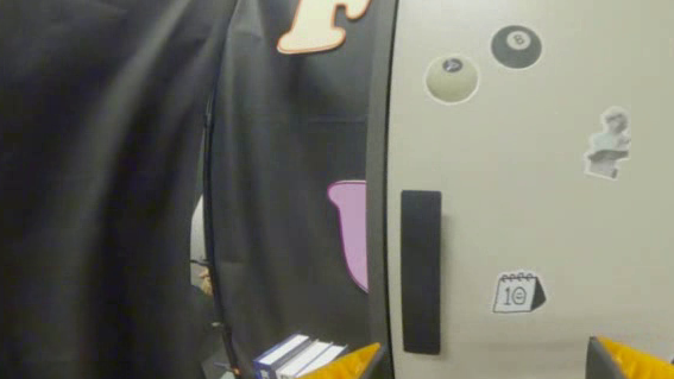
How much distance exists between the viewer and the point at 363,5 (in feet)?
2.609

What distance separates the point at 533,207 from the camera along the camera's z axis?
0.858ft

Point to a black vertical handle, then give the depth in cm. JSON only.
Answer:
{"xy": [421, 270], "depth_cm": 29.1}

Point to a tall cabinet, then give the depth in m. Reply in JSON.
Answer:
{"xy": [597, 227], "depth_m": 0.240}

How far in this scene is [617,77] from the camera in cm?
22.8

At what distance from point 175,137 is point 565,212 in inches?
34.17

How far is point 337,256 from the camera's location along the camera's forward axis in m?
0.819

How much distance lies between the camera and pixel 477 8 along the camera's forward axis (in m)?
0.277

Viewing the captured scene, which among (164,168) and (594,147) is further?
(164,168)

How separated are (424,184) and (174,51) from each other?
2.718 feet

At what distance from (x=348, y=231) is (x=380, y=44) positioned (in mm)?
547

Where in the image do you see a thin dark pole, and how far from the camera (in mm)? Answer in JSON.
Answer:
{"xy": [208, 226], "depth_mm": 922}

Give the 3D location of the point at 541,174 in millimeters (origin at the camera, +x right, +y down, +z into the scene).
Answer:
(149, -14, 258)

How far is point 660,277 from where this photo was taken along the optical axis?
0.216 metres

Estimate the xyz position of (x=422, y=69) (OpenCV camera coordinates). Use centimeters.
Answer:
(6.4, -11.2, 29.8)

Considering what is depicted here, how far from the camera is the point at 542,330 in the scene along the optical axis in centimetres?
26.1

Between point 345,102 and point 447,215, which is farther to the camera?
point 345,102

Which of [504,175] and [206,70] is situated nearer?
[504,175]

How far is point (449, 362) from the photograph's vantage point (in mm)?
297

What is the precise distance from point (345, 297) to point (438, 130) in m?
0.611
